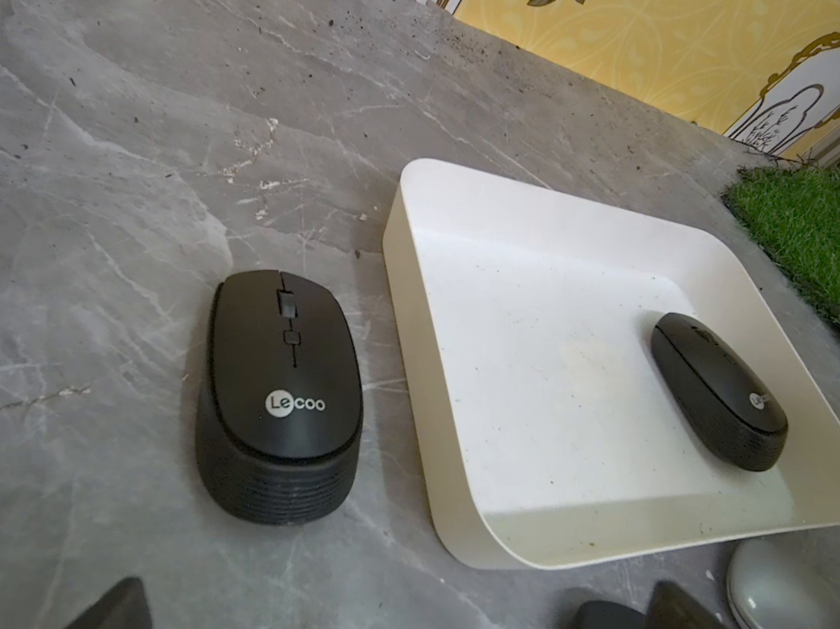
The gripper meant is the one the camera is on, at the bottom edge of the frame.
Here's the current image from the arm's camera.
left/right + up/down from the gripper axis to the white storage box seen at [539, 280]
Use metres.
Move 0.096 metres right and 0.035 metres down.

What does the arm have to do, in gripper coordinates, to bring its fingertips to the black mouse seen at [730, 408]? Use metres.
Go 0.194 metres right, 0.082 metres down and 0.173 metres forward.

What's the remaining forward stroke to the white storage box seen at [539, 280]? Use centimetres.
23.6 centimetres from the fingertips.

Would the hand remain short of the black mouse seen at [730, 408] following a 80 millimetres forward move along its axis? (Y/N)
Y

